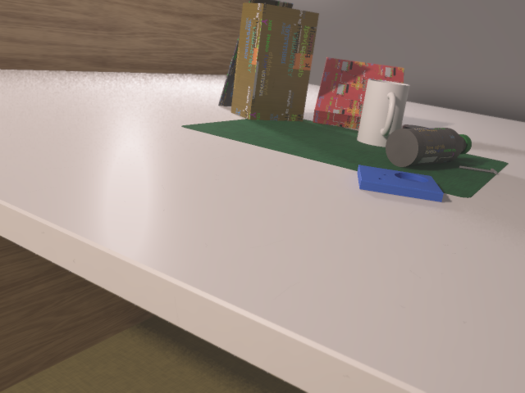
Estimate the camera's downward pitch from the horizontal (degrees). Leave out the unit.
17
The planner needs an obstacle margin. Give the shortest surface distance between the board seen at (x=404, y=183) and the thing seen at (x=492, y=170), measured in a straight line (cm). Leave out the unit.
14.3
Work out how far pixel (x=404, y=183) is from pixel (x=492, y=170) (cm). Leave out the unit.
24.5
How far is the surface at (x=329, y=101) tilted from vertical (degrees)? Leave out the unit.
62
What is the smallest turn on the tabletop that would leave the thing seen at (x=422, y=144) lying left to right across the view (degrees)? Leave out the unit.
41
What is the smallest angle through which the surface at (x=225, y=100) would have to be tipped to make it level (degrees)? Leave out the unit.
70
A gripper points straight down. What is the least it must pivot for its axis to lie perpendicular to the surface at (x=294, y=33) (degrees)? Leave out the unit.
90
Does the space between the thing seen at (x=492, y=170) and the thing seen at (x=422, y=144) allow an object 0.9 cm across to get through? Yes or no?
Yes
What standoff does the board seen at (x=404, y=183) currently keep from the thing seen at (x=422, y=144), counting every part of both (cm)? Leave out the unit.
6.2
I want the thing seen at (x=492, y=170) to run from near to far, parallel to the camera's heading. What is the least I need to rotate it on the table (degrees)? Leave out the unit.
86
